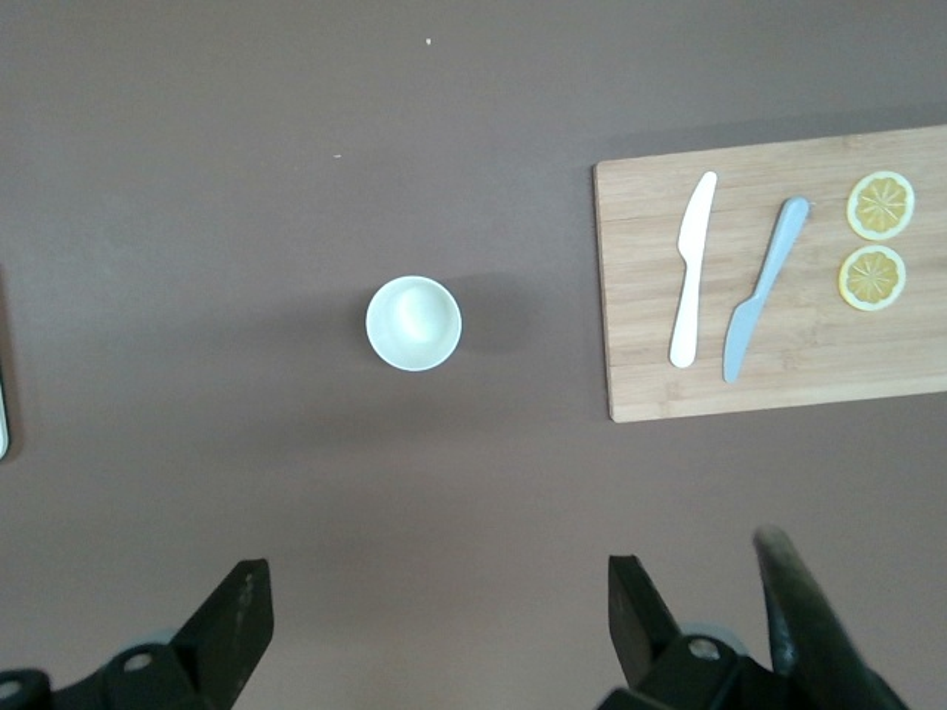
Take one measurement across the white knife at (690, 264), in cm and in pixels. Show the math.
True size ≈ 16.8 cm
Endpoints: (678, 365), (701, 177)
Apparent size = √((701 − 678)² + (365 − 177)²) = 189 px
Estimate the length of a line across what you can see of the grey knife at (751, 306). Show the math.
True size ≈ 16.7 cm
Endpoints: (723, 372), (799, 197)
Apparent size = √((799 − 723)² + (372 − 197)²) = 191 px
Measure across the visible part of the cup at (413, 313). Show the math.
True size ≈ 7.8 cm
Endpoints: (413, 275), (413, 370)
Apparent size = 370 − 275 = 95 px
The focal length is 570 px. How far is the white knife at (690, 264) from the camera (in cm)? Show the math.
Distance = focal length × true size ÷ apparent size = 570 × 16.8 ÷ 189 = 50.7 cm
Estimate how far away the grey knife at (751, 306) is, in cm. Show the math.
Distance = focal length × true size ÷ apparent size = 570 × 16.7 ÷ 191 = 49.8 cm
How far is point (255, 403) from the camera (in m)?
0.555
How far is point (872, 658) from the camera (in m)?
0.592
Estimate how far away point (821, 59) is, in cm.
49.6
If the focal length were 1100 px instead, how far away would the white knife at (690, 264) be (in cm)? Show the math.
Distance = focal length × true size ÷ apparent size = 1100 × 16.8 ÷ 189 = 97.8 cm
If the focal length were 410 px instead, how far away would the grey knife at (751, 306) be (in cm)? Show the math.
Distance = focal length × true size ÷ apparent size = 410 × 16.7 ÷ 191 = 35.8 cm
